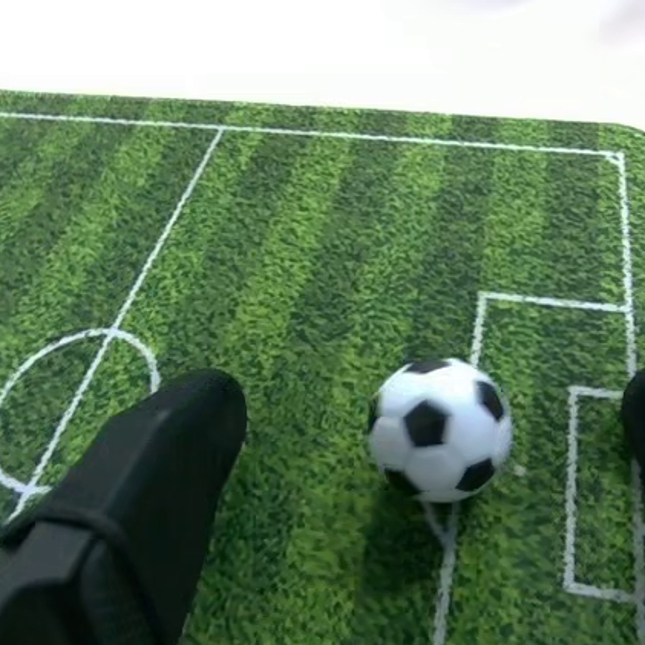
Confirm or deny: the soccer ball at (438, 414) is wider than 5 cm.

no

